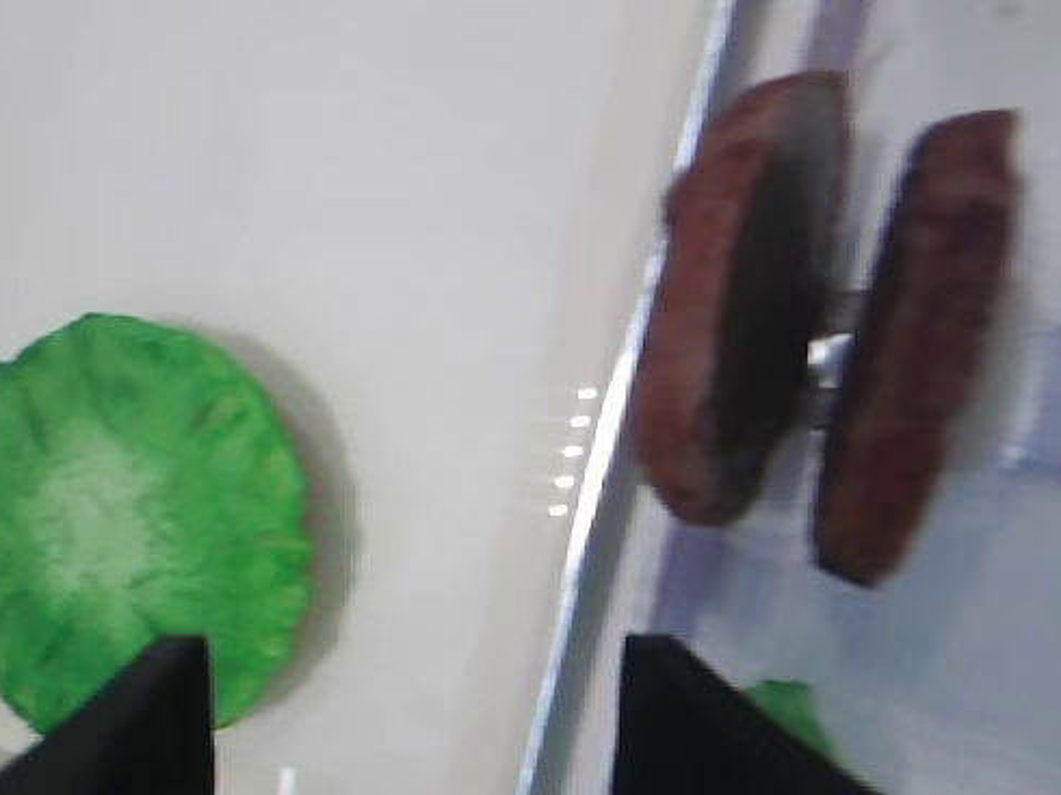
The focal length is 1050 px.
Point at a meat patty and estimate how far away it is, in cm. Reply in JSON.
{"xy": [945, 243], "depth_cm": 16.3}
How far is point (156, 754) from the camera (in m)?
0.098
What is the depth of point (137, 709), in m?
0.098
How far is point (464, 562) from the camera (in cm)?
28.9
